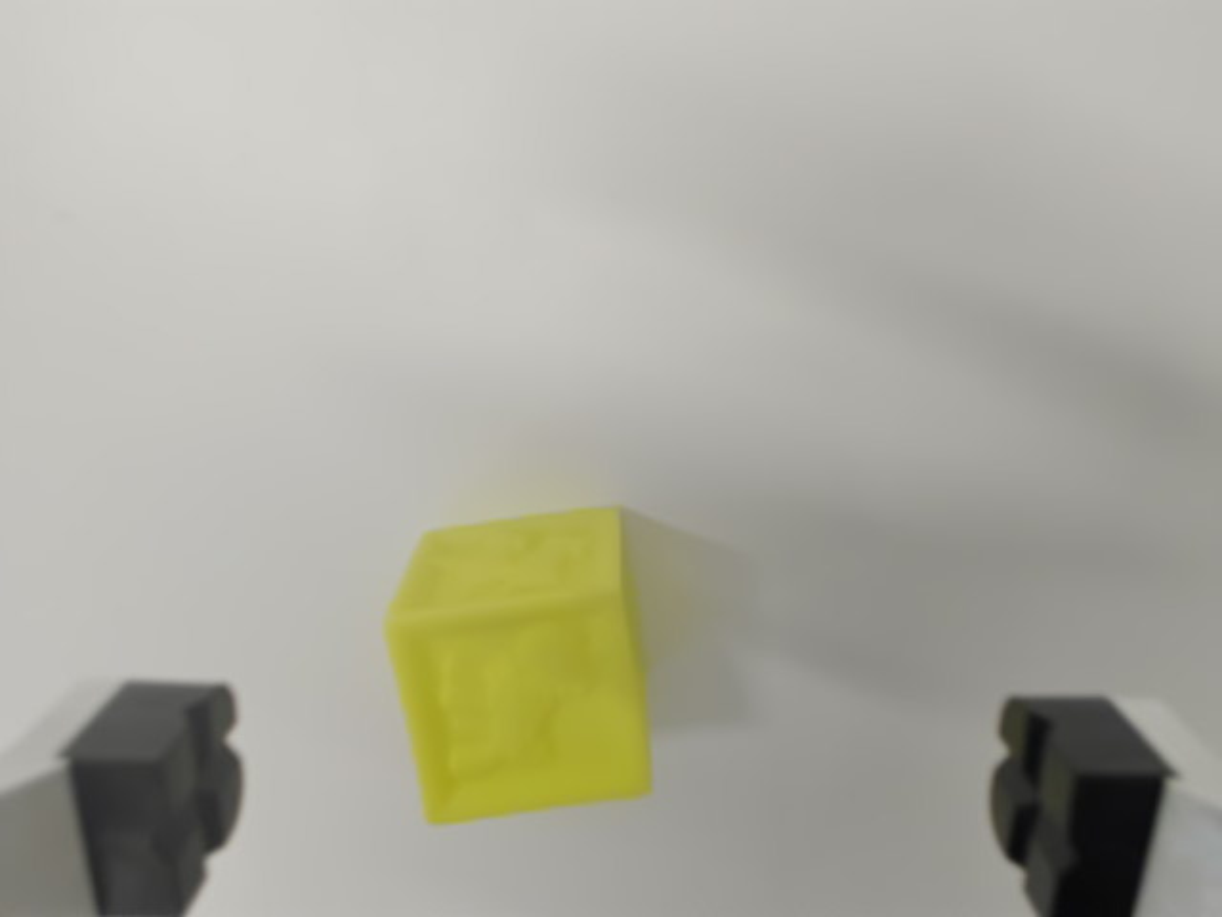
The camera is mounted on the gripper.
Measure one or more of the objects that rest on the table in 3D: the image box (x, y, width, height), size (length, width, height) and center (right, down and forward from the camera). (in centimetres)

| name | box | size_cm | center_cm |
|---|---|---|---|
| yellow cube | [386, 508, 265, 313] | [5.9, 5.5, 4.9] | [-2.0, 4.9, 24.6] |

